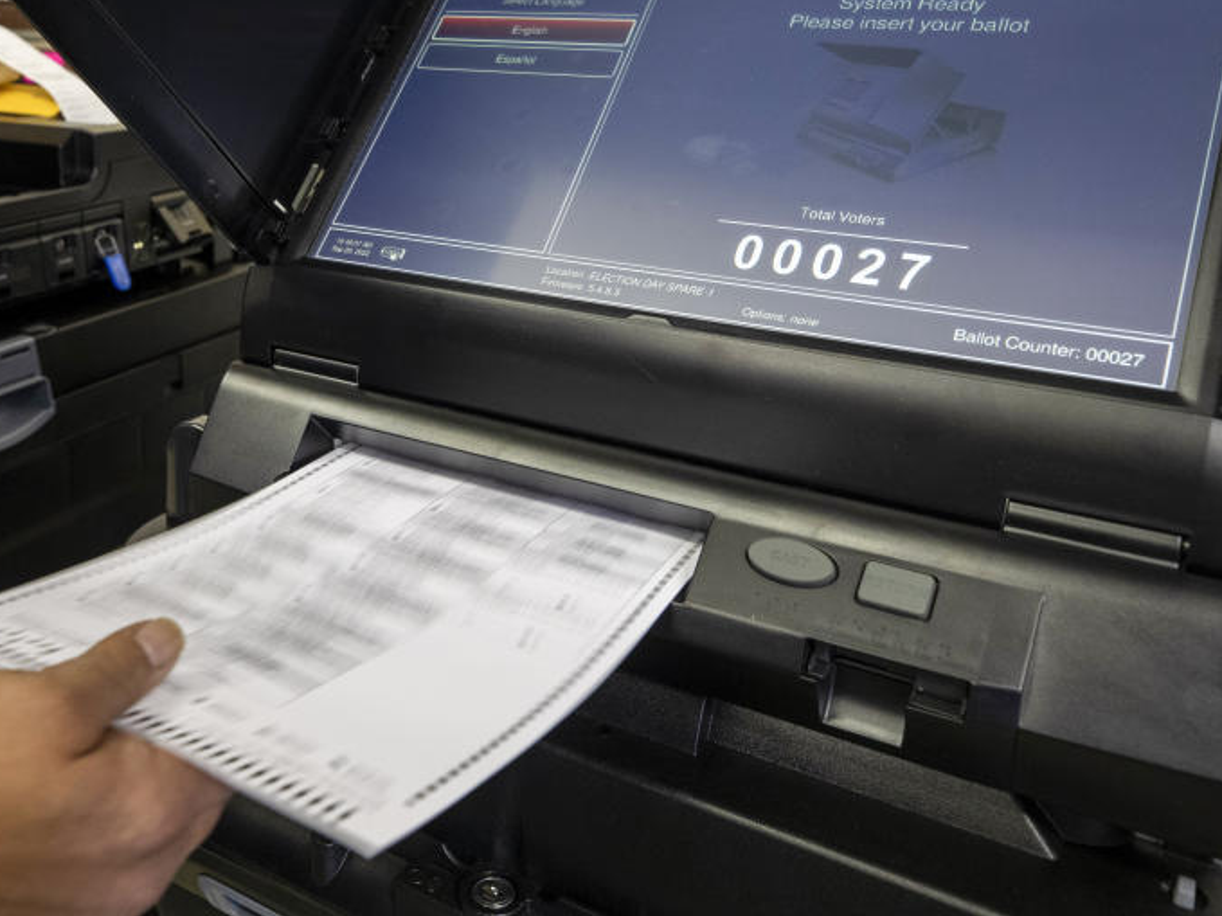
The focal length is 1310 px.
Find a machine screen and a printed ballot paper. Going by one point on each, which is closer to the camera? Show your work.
Machine screen: pixel (825, 144), depth ≈ 59.2 cm
Printed ballot paper: pixel (360, 632), depth ≈ 50.9 cm
Comparison: 50.9 < 59.2
Closer to the camera: printed ballot paper
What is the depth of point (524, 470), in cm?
59.7
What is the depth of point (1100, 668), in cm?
47.1
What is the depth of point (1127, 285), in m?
0.520
